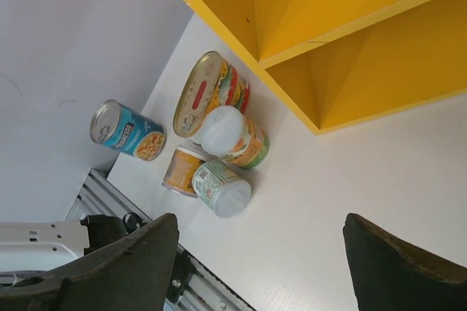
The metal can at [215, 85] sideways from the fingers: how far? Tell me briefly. 7.2 centimeters to the left, more or less.
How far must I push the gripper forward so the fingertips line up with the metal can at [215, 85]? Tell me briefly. 34.9 centimeters along the approach axis.
